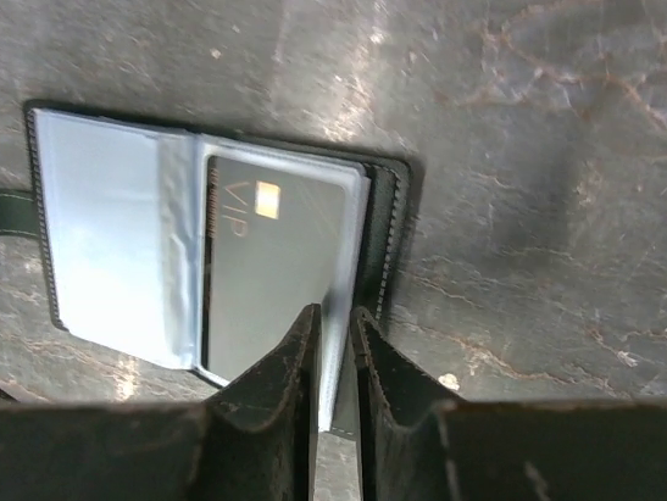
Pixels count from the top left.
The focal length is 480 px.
Input: Which is further off, point (527, 177) or point (344, 401)?
(A) point (344, 401)
(B) point (527, 177)
Output: (A)
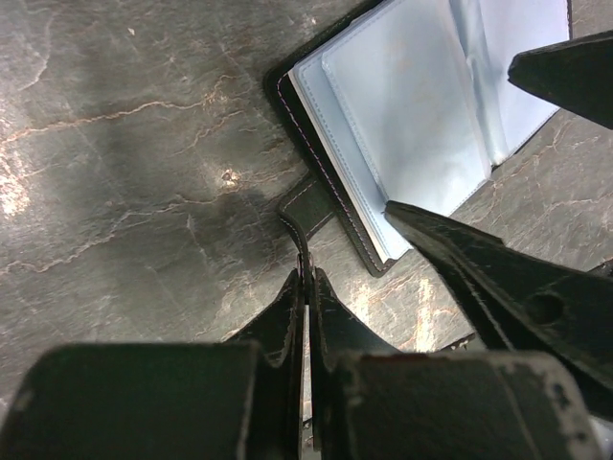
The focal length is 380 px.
Input: Which is further off, point (124, 52) or point (221, 425)?
(A) point (221, 425)
(B) point (124, 52)
Output: (B)
